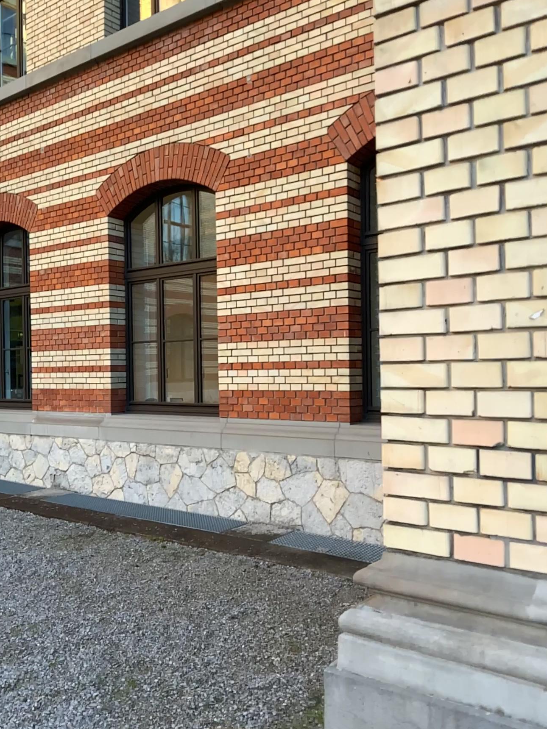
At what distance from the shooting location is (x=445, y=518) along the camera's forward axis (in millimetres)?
1664

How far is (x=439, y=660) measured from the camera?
1580 millimetres

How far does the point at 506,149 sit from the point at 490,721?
51.0 inches

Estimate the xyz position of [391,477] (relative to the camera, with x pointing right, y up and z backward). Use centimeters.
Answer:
(31, -30, -177)

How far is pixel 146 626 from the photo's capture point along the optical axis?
396cm

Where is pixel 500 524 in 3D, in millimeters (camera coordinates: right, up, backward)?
(533, -377, -1578)

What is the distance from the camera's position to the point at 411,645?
1.62 meters

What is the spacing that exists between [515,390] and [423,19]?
959 millimetres

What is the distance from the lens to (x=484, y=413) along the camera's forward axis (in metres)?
1.61

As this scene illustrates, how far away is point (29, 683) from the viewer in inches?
130

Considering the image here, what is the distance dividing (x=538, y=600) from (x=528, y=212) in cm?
87

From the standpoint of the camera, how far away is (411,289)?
1.73 meters

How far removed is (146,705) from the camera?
3.07m

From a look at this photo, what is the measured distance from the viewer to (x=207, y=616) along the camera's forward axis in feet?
13.4

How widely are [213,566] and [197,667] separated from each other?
1551 millimetres

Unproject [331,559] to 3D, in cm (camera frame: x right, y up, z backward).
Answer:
(42, -141, -485)

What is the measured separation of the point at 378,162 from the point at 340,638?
126 centimetres

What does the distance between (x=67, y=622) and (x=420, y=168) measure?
3.50m
